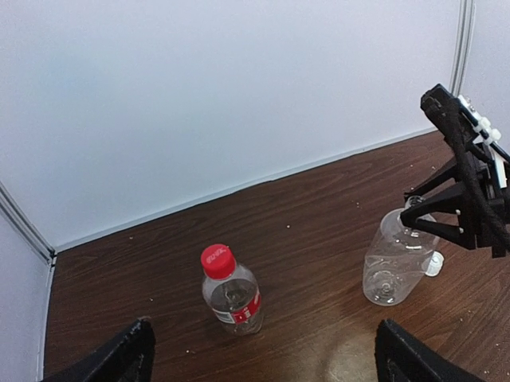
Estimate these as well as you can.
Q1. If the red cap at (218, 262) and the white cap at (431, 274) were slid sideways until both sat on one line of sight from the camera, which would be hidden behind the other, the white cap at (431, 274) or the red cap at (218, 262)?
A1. the white cap

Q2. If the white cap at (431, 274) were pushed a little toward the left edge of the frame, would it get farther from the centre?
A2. no

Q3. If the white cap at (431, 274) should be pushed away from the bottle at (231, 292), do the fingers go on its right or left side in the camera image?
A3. left

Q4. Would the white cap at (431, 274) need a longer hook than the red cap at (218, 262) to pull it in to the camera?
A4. yes

